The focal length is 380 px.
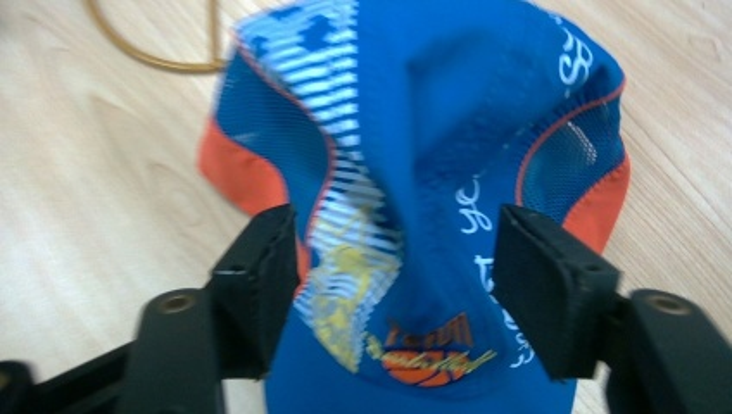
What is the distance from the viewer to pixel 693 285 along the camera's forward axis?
0.625 feet

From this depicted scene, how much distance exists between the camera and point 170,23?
0.224 m

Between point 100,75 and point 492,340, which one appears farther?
point 100,75

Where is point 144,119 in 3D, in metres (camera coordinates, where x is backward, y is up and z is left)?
(-0.214, 0.050, 0.127)

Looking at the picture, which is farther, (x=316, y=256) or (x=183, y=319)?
(x=316, y=256)

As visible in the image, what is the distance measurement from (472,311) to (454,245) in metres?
0.023

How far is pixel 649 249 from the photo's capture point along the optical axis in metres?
0.195

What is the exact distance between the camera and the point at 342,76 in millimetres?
116

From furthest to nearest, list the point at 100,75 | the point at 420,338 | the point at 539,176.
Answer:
the point at 100,75
the point at 539,176
the point at 420,338

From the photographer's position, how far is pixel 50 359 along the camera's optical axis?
7.50 inches

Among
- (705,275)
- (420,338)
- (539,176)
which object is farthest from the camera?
(705,275)

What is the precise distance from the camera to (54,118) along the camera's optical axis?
215 millimetres

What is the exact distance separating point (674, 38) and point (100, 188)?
1.104ft

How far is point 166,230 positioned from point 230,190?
0.048 meters

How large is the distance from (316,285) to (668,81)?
0.226 m

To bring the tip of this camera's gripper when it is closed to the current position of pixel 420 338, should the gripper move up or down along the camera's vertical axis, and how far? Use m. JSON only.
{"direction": "down", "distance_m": 0.037}

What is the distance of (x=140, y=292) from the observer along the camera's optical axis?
0.196 metres

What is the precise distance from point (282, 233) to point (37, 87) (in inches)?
9.12

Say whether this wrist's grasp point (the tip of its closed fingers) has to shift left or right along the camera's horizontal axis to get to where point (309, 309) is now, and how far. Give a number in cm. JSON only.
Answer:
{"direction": "left", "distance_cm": 3.1}

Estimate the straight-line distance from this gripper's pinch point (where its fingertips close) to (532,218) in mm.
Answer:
39

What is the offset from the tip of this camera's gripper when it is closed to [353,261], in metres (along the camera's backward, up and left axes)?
(-0.019, -0.013, 0.013)

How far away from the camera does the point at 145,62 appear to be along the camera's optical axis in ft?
0.715

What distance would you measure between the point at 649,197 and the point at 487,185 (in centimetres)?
12.2

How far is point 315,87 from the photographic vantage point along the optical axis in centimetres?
11.8

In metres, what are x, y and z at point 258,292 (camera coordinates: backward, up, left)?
(-0.070, -0.016, 0.020)

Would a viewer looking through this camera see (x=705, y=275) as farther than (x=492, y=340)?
Yes

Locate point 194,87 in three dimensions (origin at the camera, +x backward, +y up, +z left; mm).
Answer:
(-216, 69, 99)
